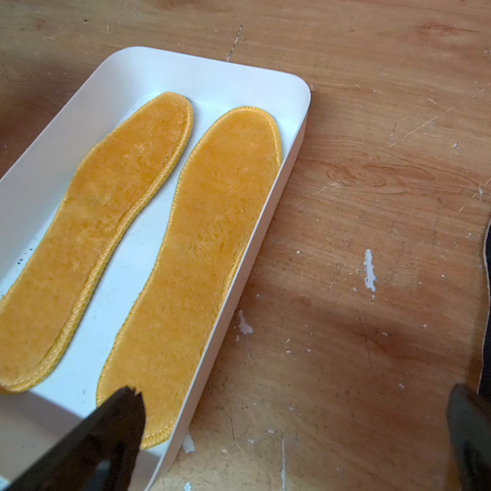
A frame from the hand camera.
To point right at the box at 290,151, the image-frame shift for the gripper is up.
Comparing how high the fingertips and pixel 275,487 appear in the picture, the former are higher.
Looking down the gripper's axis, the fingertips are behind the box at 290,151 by 16.0 cm.
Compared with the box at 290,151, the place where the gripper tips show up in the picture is lower.
